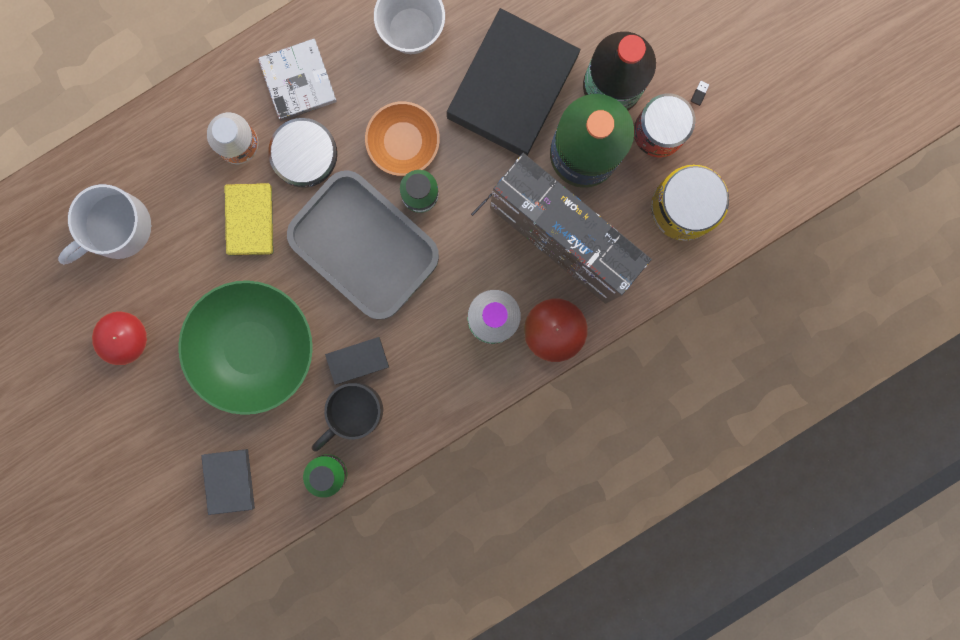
i need the depth for the bowl at (402, 138)
Give it in feet. 8.6ft
please estimate depth for the mug at (351, 413)
Give it in feet. 8.6ft
what is distance of the bottle at (232, 138) to the camera
Give it in feet. 8.2ft
Depth of the box at (228, 482) from the viewer? Give it in feet. 8.5ft
which is deeper the spot at (321, 636) or the spot at (500, 15) the spot at (321, 636)
How far does the bowl at (402, 138) sit from the mug at (351, 413)? Give it in feet. 1.2ft
Judging from the image, how far is the box at (228, 482) from the spot at (384, 305)? Give it in feet. 1.0ft
